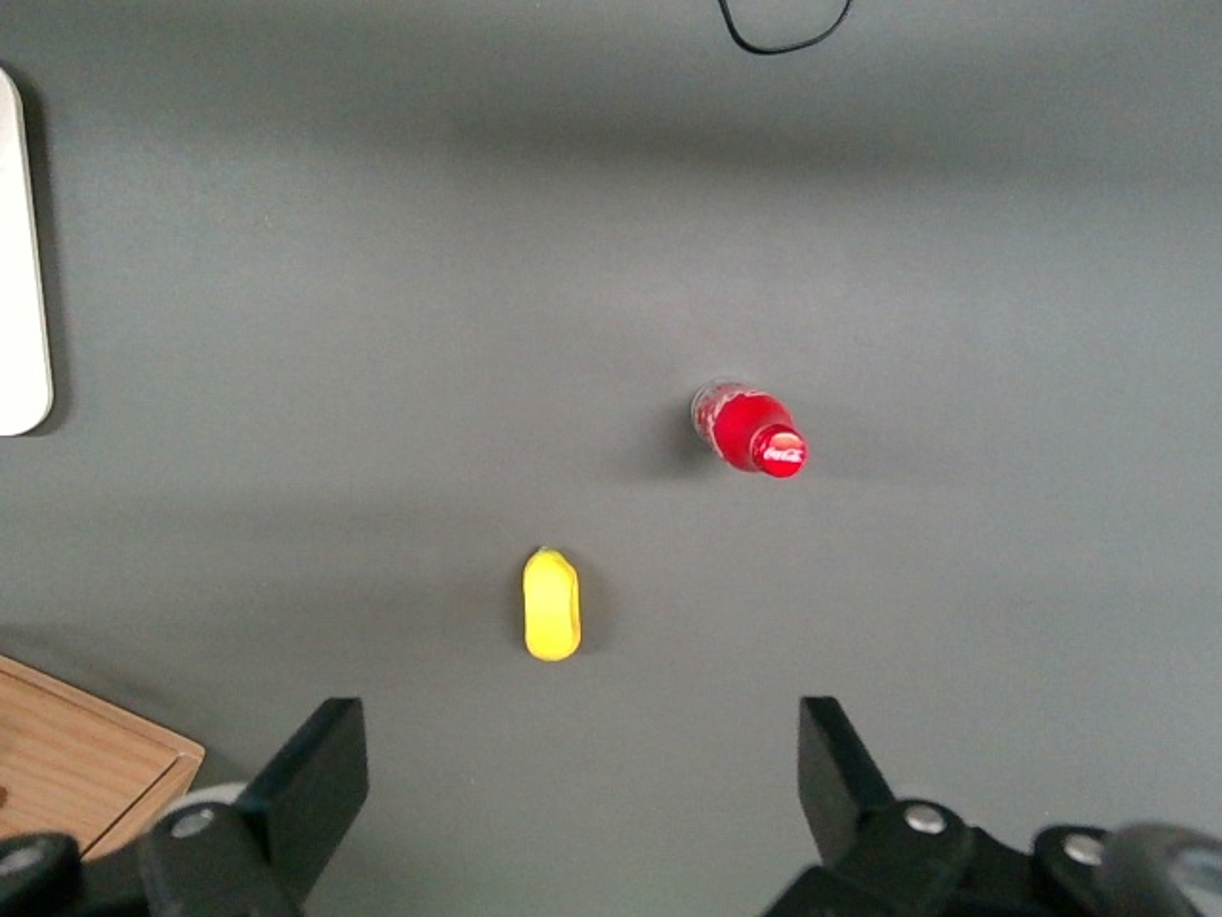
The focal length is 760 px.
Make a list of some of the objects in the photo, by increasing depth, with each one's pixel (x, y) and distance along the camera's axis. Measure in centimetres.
1. red bottle: [747, 426], 46.4 cm
2. yellow plastic object: [550, 583], 56.8 cm

